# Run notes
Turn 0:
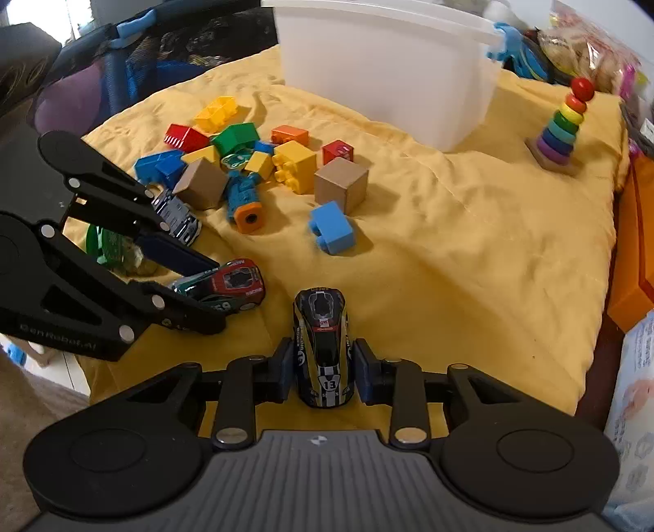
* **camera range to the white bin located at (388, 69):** 232 millimeters.
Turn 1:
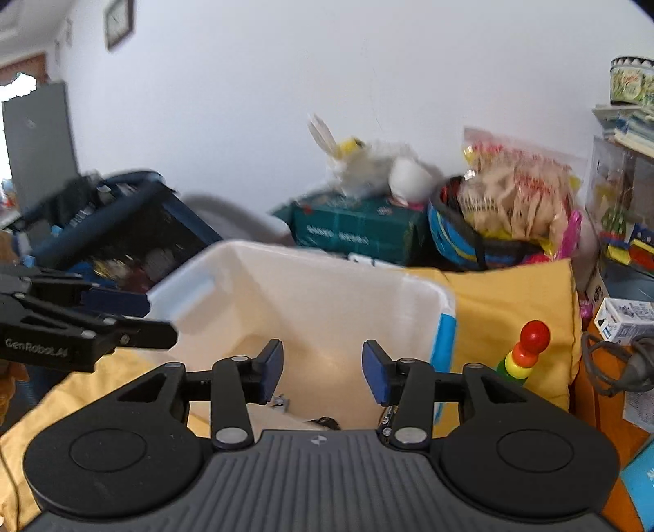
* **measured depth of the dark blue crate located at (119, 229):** 515 millimeters.
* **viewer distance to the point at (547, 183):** 376 millimeters.
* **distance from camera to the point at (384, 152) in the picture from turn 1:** 546 millimeters.
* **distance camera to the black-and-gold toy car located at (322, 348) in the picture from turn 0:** 130 millimeters.
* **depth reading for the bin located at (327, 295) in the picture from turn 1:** 316 millimeters.
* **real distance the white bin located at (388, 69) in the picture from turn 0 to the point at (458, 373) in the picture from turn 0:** 268 millimeters.
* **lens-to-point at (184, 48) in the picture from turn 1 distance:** 705 millimeters.
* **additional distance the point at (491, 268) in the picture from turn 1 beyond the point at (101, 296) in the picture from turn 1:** 280 millimeters.
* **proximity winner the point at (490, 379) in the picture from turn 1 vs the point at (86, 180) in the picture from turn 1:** The point at (490, 379) in the picture from turn 1.
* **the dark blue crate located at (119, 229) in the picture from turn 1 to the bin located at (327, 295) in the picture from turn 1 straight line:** 479 millimeters.
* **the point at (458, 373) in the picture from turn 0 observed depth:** 85 millimeters.
